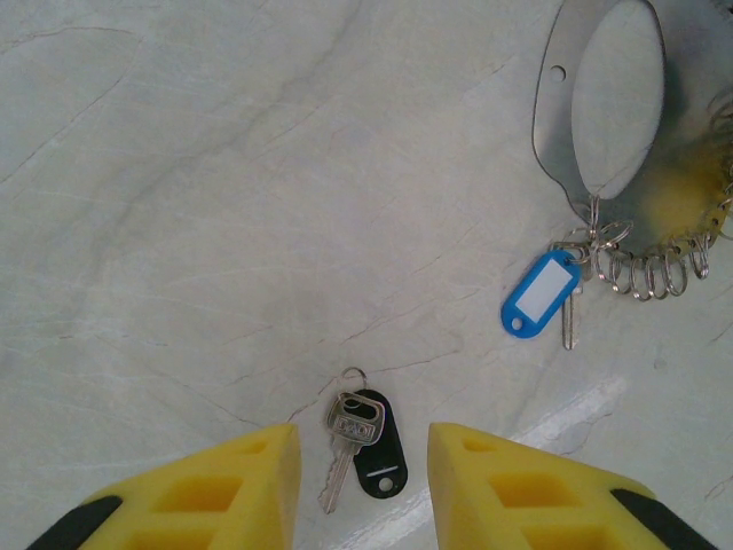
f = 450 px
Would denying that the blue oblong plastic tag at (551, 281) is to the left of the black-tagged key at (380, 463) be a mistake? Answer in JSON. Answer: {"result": "no"}
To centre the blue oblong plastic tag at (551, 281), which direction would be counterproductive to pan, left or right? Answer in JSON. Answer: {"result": "left"}
